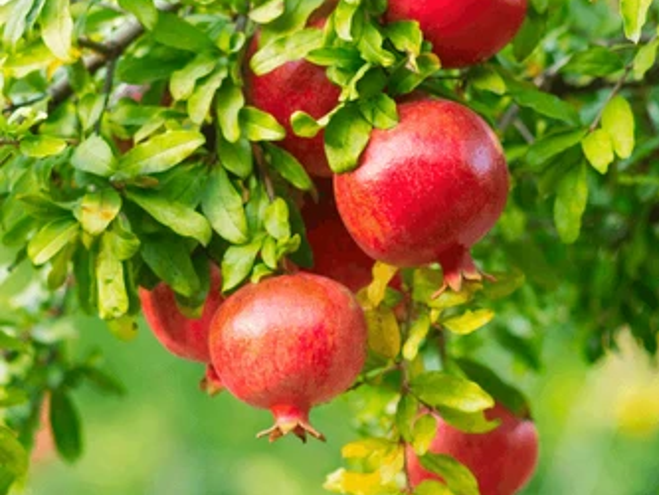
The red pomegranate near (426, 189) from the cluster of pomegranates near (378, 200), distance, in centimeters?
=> about 2.5 centimeters
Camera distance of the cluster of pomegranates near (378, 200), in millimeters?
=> about 1103 millimeters
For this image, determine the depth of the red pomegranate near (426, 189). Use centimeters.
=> about 109.7 centimeters
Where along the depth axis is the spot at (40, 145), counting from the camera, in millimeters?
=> about 1150 millimeters
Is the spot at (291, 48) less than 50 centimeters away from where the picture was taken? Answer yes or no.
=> no
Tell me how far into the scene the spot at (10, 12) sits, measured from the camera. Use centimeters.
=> about 115.7 centimeters
